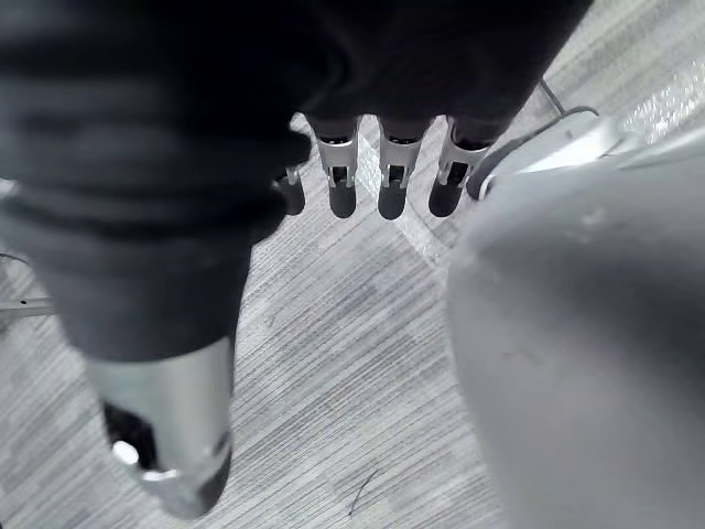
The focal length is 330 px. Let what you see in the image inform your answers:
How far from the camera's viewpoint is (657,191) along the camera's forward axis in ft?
0.550

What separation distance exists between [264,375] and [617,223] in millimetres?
643

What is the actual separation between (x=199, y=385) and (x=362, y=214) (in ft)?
1.886

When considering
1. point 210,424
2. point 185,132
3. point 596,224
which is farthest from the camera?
point 596,224

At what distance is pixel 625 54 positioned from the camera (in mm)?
515

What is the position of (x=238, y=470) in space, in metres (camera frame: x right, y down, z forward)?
(-0.225, 0.414, 0.708)

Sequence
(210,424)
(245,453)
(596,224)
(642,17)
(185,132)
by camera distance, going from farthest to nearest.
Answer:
(245,453), (642,17), (596,224), (210,424), (185,132)

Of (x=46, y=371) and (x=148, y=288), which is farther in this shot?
(x=46, y=371)

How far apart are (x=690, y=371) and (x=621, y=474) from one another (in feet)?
0.181

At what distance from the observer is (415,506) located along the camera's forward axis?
0.615 metres

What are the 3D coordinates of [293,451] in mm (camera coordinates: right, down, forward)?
(-102, 356, 674)

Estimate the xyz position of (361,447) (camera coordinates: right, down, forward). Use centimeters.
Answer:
(3.4, 33.1, 63.9)

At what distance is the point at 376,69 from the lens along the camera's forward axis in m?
0.066

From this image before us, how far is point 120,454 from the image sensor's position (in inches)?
2.58

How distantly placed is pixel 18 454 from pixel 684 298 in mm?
1361

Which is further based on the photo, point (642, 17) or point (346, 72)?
point (642, 17)

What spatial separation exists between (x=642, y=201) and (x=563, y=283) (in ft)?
0.185

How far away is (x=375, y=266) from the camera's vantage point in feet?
2.029

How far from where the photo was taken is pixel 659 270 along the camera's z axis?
0.439 feet

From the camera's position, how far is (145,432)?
6.4 cm

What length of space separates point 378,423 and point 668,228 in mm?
577

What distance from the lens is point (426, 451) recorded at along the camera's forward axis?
610 millimetres

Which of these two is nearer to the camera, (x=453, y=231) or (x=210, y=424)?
(x=210, y=424)
